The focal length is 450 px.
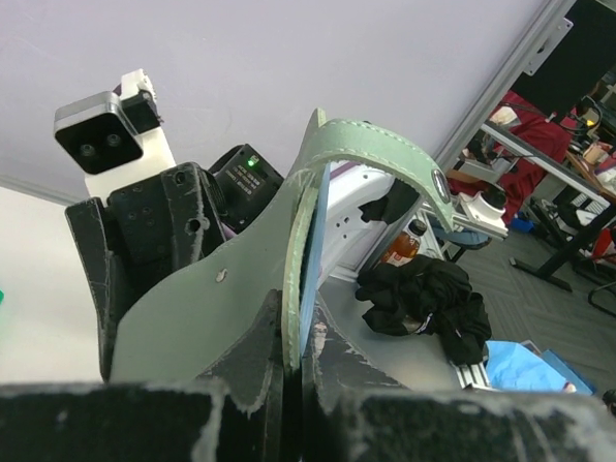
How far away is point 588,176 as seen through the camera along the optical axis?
2979mm

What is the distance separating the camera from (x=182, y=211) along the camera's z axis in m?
0.257

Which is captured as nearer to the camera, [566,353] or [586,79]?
[586,79]

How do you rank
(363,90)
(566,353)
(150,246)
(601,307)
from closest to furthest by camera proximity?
(150,246), (363,90), (566,353), (601,307)

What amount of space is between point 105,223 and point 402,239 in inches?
33.39

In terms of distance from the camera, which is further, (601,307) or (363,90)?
(601,307)

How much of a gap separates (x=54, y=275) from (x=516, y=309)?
286.7 centimetres

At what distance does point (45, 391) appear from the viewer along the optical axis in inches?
1.27

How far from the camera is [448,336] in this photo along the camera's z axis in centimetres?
98.5

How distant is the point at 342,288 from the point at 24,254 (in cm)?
61.8

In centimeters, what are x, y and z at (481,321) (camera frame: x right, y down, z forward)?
(39.8, 21.0, 103.1)

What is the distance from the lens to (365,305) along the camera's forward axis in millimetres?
994

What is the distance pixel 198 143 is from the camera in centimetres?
84.8

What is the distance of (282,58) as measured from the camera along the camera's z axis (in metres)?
0.761

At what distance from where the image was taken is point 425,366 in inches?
36.35

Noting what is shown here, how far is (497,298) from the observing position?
292.6cm

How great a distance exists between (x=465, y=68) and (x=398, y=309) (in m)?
0.481

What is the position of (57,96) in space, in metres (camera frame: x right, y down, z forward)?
(-0.443, -0.237, 0.781)

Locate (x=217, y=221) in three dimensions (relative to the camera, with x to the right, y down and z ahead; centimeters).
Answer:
(-5.6, -0.6, 27.4)

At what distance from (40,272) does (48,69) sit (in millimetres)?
344

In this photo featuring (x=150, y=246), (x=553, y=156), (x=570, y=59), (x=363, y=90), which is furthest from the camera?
(x=553, y=156)

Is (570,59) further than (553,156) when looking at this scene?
No

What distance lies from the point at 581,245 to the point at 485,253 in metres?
0.845
